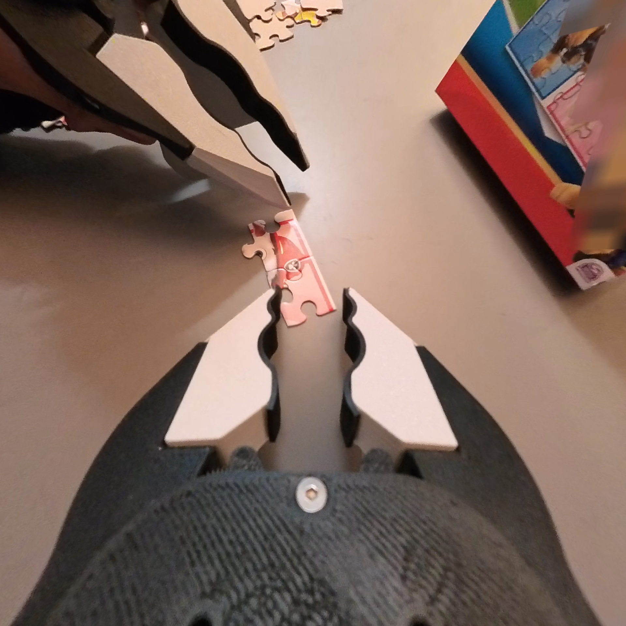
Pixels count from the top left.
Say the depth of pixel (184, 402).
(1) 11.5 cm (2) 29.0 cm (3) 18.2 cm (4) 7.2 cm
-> 4
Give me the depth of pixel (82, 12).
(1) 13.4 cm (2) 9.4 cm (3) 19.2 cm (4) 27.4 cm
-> 2
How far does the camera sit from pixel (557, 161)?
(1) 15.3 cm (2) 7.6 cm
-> 1
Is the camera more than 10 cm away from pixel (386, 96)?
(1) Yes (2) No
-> 1
